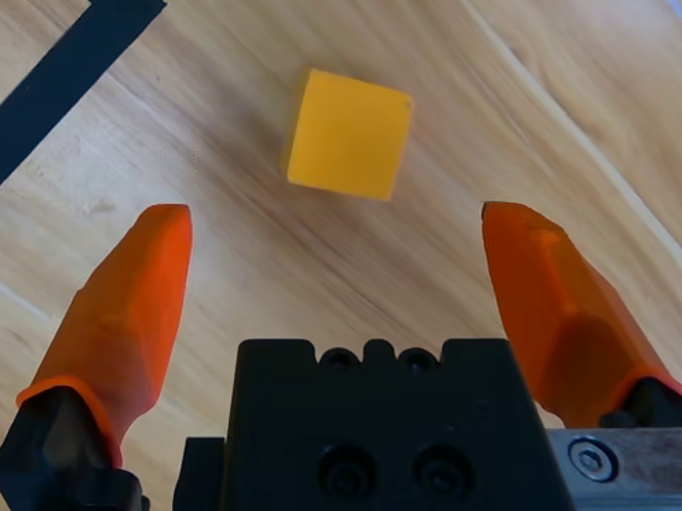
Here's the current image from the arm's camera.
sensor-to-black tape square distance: 0.206 m
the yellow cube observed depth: 0.186 m
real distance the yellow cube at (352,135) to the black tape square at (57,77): 0.116 m
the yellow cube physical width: 0.039 m
